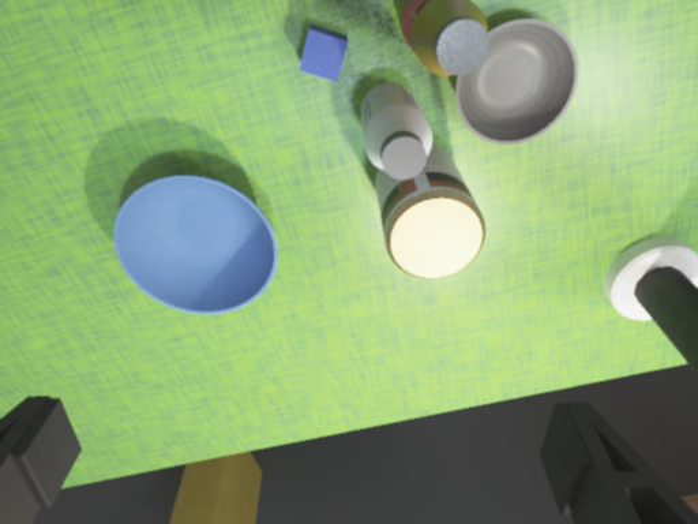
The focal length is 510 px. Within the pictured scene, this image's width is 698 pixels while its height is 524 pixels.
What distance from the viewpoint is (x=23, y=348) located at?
1.837 feet

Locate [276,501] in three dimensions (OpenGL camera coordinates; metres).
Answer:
(-0.262, -0.859, -1.839)

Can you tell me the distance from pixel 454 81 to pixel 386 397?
37.0 centimetres

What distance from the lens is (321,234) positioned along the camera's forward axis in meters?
0.493

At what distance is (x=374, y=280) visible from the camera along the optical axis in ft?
1.716

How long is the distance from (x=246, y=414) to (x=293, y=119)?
369 mm

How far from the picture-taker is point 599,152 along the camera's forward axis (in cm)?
45.5

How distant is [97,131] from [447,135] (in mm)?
299

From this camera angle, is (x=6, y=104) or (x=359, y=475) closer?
(x=6, y=104)

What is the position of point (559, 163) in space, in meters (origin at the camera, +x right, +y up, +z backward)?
(0.189, 0.089, -0.460)

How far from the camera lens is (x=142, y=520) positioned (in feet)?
6.170

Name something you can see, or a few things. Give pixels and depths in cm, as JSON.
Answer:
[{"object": "block", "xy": [323, 52], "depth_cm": 37.7}, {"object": "bottle", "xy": [396, 131], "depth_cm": 34.6}, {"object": "can", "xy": [430, 219], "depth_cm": 36.3}, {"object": "bowl", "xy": [520, 83], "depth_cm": 41.8}]

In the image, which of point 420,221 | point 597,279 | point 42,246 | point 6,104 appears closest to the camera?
point 420,221

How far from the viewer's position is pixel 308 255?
50.5cm

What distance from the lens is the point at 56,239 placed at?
488 mm

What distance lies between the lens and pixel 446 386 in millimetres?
608

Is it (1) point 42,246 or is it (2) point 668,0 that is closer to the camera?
(2) point 668,0
